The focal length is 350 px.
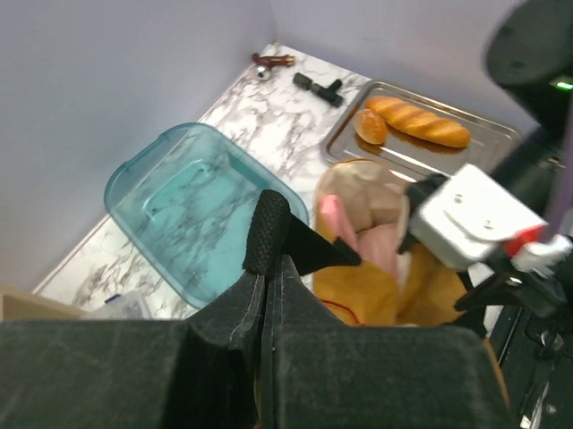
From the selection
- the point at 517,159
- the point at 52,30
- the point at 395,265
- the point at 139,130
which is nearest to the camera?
the point at 517,159

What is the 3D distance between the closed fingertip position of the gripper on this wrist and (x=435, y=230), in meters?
0.10

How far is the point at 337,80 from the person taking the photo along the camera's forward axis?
31.36 inches

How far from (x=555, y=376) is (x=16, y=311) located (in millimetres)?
787

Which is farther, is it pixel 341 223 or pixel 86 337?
pixel 341 223

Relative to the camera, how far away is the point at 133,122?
0.67 metres

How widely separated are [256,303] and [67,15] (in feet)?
1.94

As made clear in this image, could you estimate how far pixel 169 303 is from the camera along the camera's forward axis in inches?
24.58

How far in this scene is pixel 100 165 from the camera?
2.154 ft

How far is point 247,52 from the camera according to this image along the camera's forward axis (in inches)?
33.53

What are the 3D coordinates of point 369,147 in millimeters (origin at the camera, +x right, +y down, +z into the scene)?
(166, -147, 724)

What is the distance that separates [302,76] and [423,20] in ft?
0.89

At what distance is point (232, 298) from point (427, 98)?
2.609 feet

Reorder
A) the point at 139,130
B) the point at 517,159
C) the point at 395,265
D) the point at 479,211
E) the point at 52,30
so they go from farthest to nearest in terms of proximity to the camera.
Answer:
1. the point at 139,130
2. the point at 52,30
3. the point at 395,265
4. the point at 517,159
5. the point at 479,211

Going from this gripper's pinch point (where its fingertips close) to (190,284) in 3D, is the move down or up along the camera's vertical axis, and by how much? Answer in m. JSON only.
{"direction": "down", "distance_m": 0.101}

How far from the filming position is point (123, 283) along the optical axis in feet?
2.13

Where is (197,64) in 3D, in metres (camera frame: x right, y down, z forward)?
(-0.193, -0.326, 0.736)

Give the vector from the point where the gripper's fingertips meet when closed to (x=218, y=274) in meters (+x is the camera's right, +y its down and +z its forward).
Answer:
(-0.123, 0.084, 0.490)

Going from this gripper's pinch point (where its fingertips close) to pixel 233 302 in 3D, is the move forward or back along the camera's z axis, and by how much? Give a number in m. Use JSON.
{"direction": "back", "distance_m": 0.058}

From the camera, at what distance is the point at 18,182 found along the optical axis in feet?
1.79

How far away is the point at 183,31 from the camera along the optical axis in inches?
26.19

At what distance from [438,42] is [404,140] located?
0.646ft

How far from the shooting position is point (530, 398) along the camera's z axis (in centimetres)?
50.8

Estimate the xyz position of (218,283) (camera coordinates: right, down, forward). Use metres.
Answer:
(-0.126, 0.116, 0.624)

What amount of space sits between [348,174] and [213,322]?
304 mm

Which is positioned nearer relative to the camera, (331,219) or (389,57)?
(331,219)
